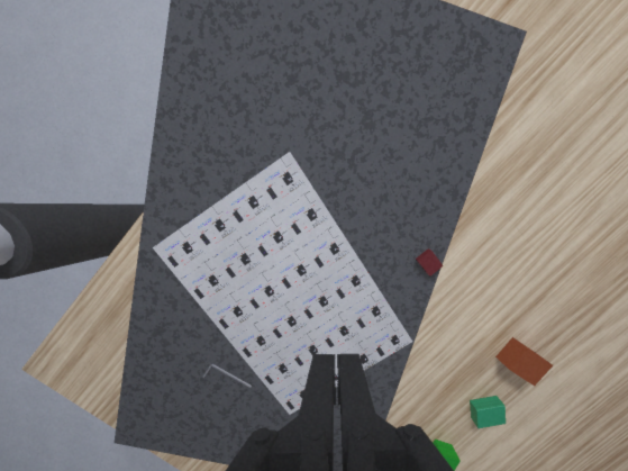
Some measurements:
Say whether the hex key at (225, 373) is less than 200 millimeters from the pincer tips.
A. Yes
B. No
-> B. No
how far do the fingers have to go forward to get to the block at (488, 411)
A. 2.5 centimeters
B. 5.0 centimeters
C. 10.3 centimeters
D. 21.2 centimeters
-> D. 21.2 centimeters
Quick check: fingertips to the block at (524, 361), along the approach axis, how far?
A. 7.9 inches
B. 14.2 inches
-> A. 7.9 inches
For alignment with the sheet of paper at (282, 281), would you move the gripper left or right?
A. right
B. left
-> B. left
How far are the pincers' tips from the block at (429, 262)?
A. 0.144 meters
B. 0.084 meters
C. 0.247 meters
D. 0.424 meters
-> C. 0.247 meters
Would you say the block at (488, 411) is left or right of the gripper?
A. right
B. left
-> A. right
